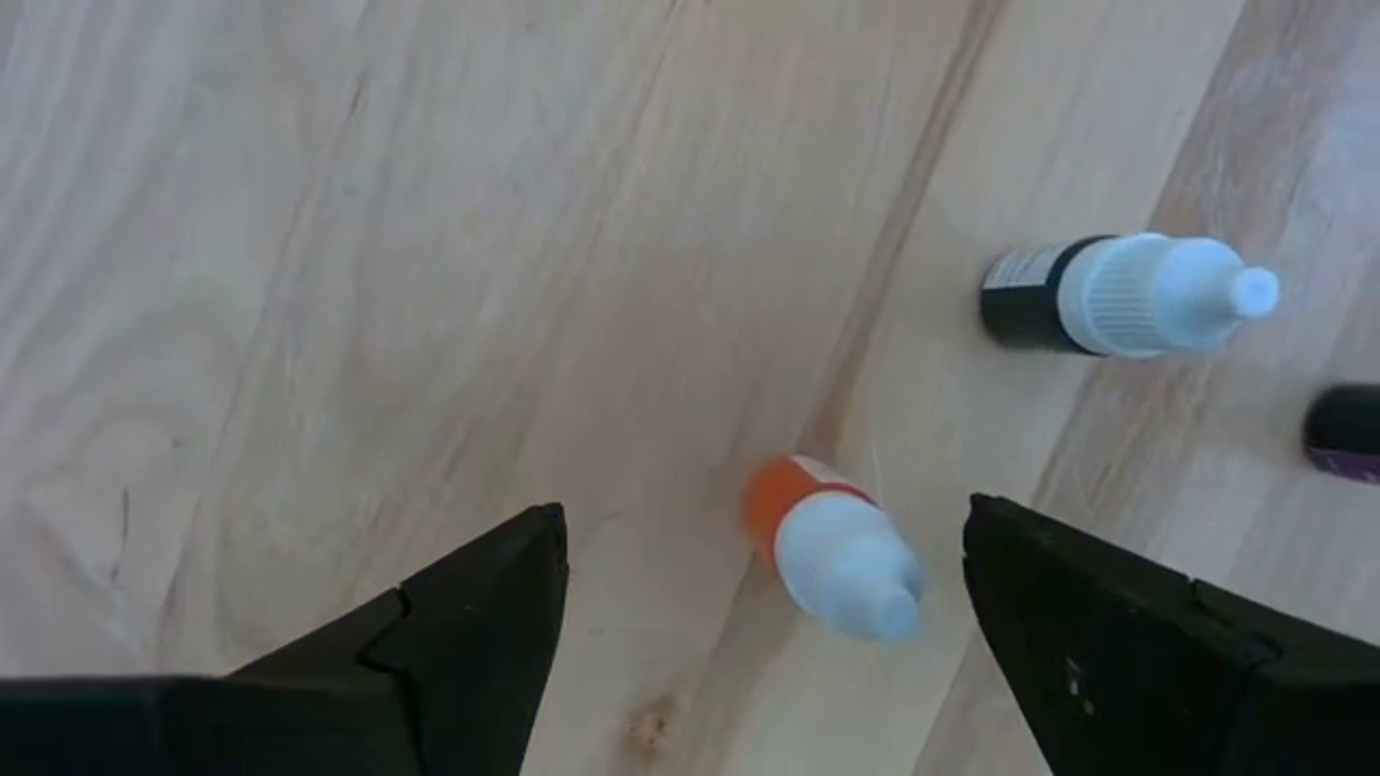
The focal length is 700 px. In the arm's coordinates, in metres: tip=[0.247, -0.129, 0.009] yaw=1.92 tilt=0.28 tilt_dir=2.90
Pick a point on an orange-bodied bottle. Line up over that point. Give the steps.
Orange-bodied bottle: pixel (831, 548)
Spot straight below the gripper: (747, 502)
Offset right in the picture ≈ 0.007 m
Offset up in the picture ≈ -0.001 m
Picture right, in the arm's axes = (cos(yaw), sin(yaw)) = (cos(1.92), sin(1.92)) = (-0.342, 0.940)
Picture up, in the arm's axes = (-sin(yaw), cos(yaw)) = (-0.940, -0.342)
Move = offset right · picture right + offset up · picture up = 0.007 · (-0.342, 0.940) + (-0.001) · (-0.940, -0.342) = (-0.001, 0.007) m
New position = tip + move = (0.247, -0.129) + (-0.001, 0.007) = (0.246, -0.122) m
Length of the move = √((-0.001)² + 0.007²) = 0.007 m
Lined up to begin with (within 0.02 m)? 0.007 < 0.02, so yes
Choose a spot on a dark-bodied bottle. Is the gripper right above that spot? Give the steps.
Dark-bodied bottle: pixel (1122, 292)
Spot straight below the gripper: (747, 502)
Offset right in the picture ≈ 0.049 m
Offset up in the picture ≈ 0.035 m
Picture right, in the arm's axes = (cos(yaw), sin(yaw)) = (cos(1.92), sin(1.92)) = (-0.342, 0.940)
Picture up, in the arm's axes = (-sin(yaw), cos(yaw)) = (-0.940, -0.342)
Move = offset right · picture right + offset up · picture up = 0.049 · (-0.342, 0.940) + 0.035 · (-0.940, -0.342) = (-0.050, 0.034) m
New position = tip + move = (0.247, -0.129) + (-0.050, 0.034) = (0.197, -0.095) m
Length of the move = √((-0.050)² + 0.034²) = 0.060 m
Lined up (within 0.02 m)? 0.060 ≥ 0.02, so no
